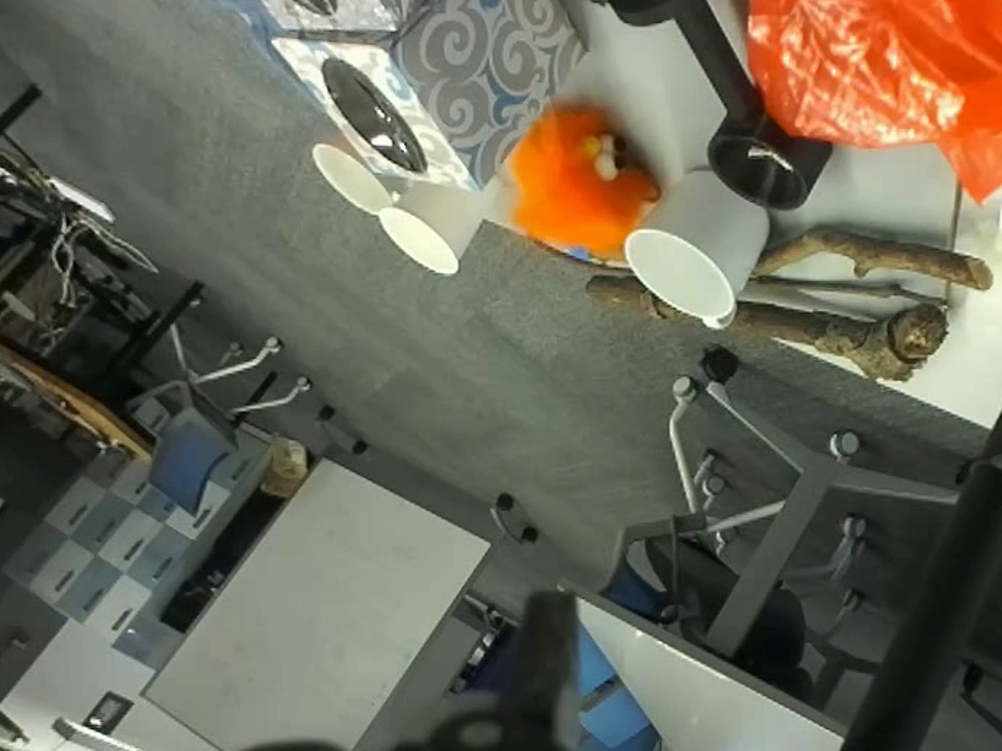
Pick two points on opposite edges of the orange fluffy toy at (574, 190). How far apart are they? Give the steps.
True size: about 9.4 cm
Endpoints: (541, 240), (613, 134)
Size in the image = sqrt((613 - 541)^2 + (240 - 134)^2) = 128 px
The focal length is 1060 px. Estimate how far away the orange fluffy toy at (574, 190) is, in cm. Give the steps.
Distance = focal length * true size / size in the image = 1060 * 9.4 / 128 = 77.8 cm
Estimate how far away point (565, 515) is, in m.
5.104
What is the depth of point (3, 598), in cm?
586.2
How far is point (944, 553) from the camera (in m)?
0.313
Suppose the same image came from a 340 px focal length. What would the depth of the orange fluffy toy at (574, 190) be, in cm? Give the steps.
Distance = focal length * true size / size in the image = 340 * 9.4 / 128 = 25.0 cm
